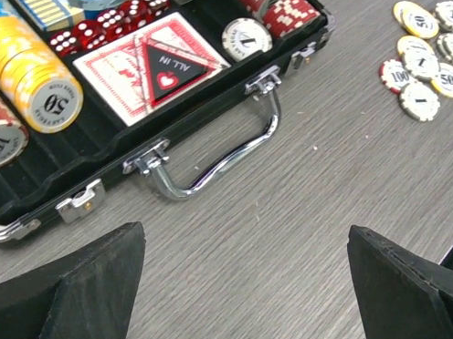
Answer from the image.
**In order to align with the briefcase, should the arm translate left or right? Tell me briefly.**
The lateral correction needed for the briefcase is to the left.

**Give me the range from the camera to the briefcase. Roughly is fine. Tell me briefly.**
Along the camera's viewing axis, the briefcase is 21 cm out.

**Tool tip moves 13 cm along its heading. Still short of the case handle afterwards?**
no

